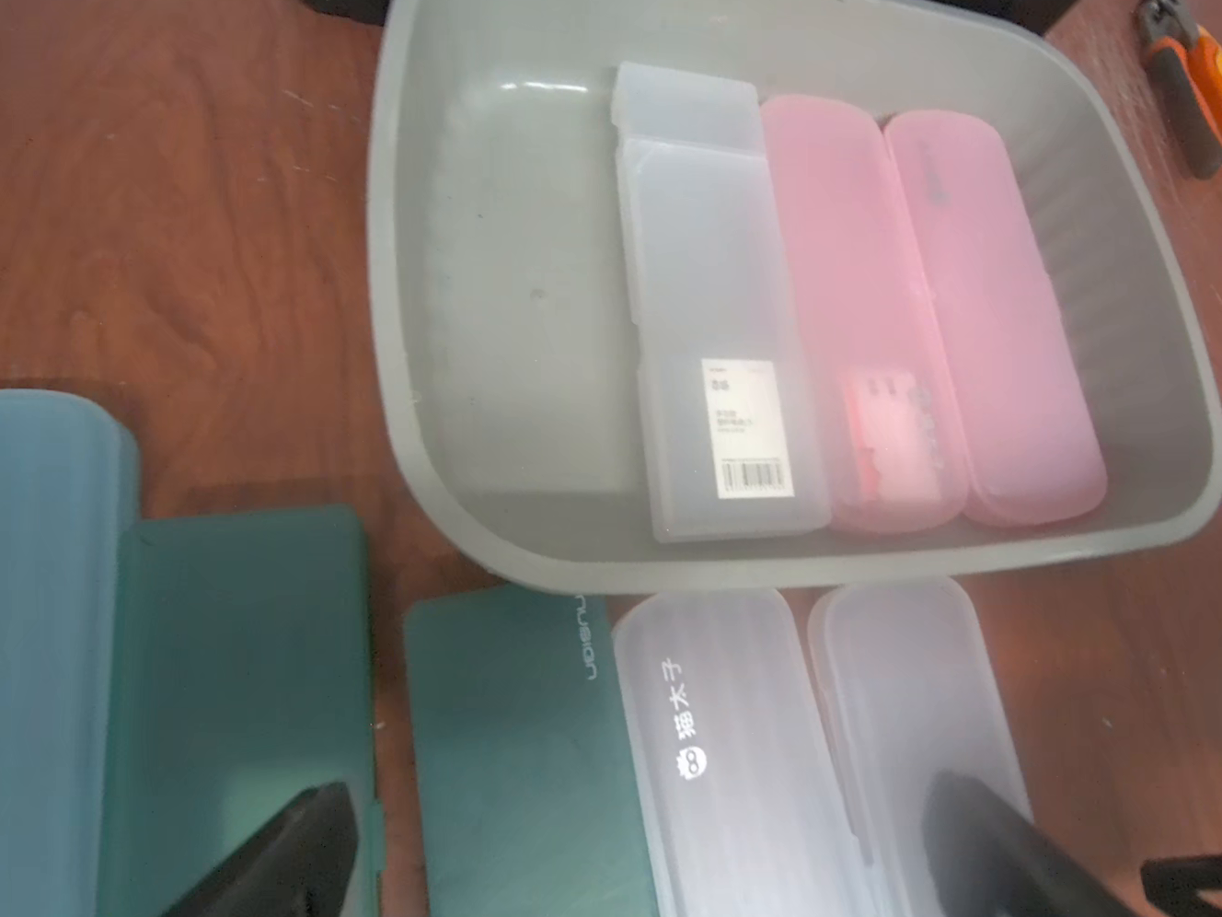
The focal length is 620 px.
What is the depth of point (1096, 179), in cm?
32.2
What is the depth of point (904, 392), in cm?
28.3
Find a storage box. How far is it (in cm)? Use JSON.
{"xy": [508, 356], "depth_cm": 25.9}
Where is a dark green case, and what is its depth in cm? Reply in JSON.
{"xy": [539, 875], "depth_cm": 19.1}
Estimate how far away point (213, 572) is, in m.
0.19
